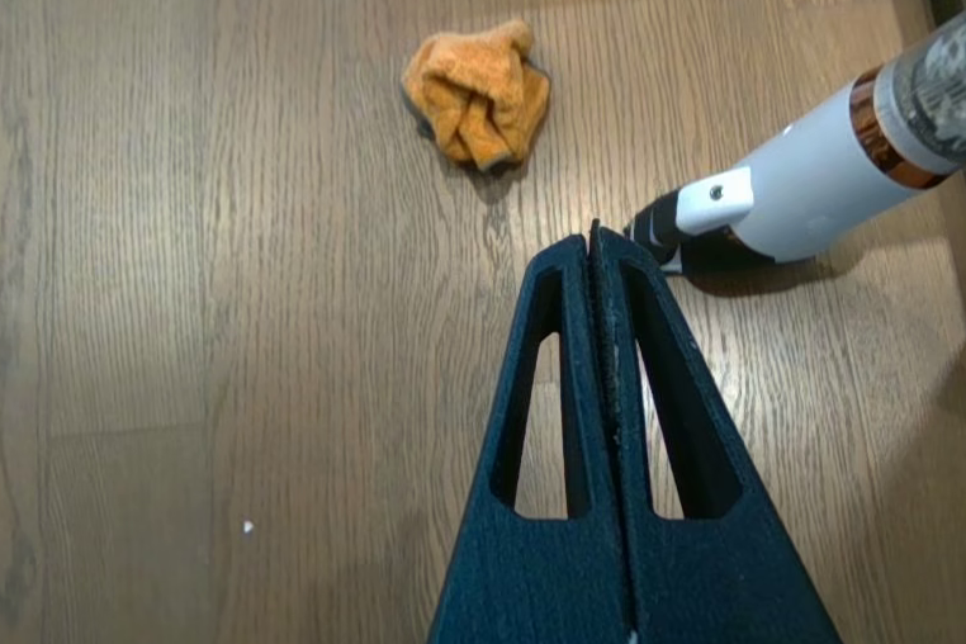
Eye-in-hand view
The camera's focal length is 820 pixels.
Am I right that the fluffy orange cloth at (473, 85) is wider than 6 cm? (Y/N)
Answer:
Y
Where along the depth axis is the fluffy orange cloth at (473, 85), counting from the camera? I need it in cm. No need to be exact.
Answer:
About 61 cm from the camera.
